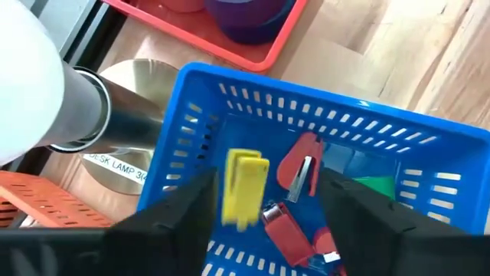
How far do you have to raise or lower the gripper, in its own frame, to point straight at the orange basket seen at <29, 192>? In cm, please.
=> Go 2.8 cm down.
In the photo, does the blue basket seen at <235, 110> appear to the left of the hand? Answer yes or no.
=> yes
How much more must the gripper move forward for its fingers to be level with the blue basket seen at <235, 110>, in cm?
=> 6.8 cm.
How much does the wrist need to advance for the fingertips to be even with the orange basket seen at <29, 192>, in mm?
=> The orange basket seen at <29, 192>: 36 mm.
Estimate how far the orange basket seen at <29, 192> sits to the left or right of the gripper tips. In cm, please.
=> It comes to 14.6 cm left.
